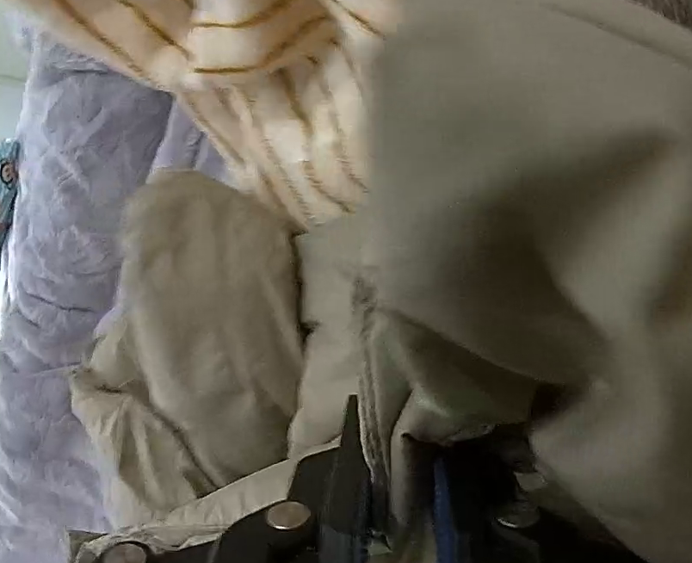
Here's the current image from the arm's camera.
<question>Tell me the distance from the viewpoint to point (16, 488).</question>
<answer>510 millimetres</answer>
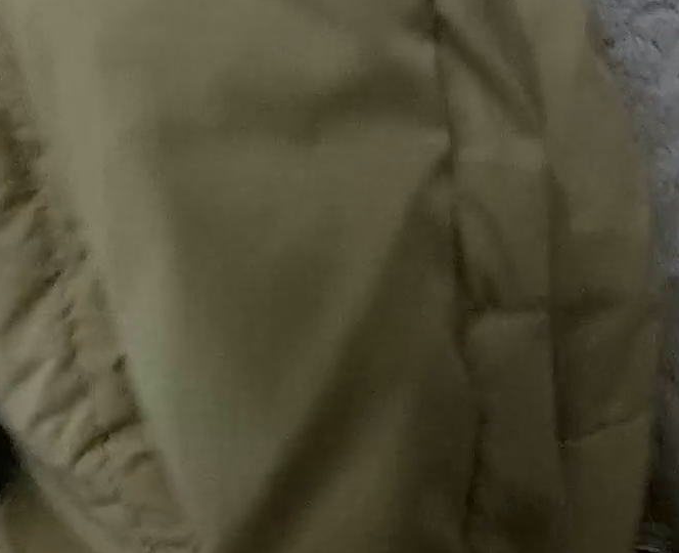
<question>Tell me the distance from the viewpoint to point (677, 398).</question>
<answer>105 millimetres</answer>
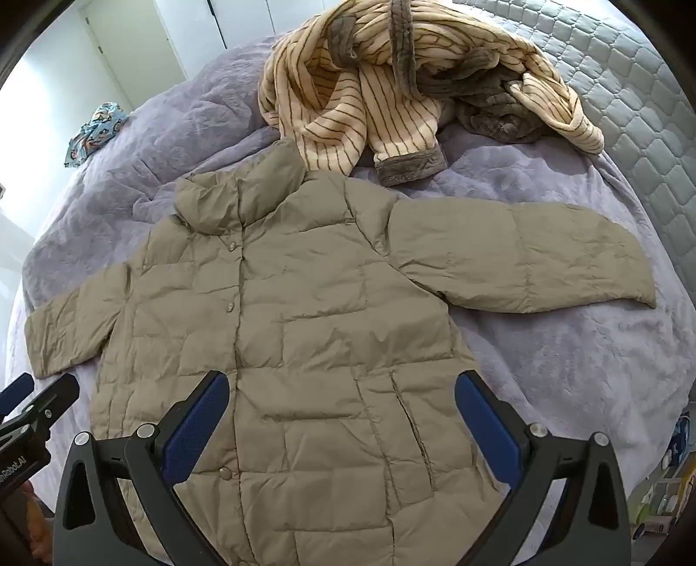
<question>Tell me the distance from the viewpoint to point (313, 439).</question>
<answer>225 millimetres</answer>
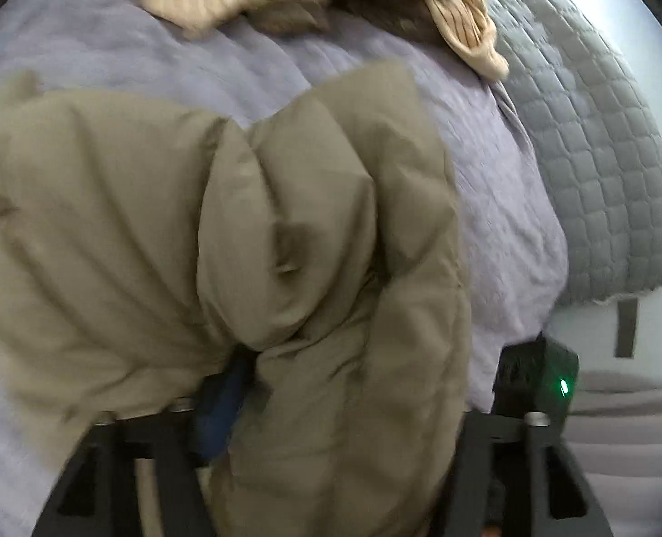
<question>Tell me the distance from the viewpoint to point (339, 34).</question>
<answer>327 millimetres</answer>
